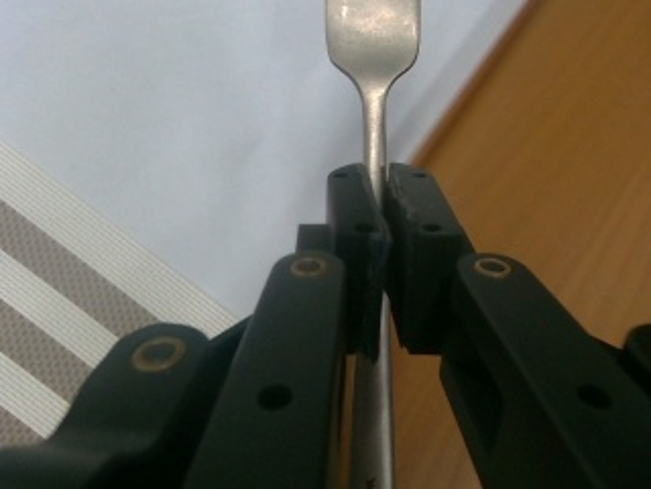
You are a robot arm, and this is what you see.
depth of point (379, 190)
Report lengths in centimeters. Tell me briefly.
The distance from the camera to point (379, 190) is 11.0 cm.
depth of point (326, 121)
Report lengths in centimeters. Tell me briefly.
The distance from the camera to point (326, 121) is 15.2 cm.
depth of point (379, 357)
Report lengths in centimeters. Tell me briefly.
The distance from the camera to point (379, 357) is 9.3 cm.
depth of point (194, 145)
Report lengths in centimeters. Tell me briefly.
The distance from the camera to point (194, 145) is 14.7 cm.
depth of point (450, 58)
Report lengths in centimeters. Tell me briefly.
The distance from the camera to point (450, 58) is 15.6 cm.
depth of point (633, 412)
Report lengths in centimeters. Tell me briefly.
The distance from the camera to point (633, 412) is 4.9 cm.
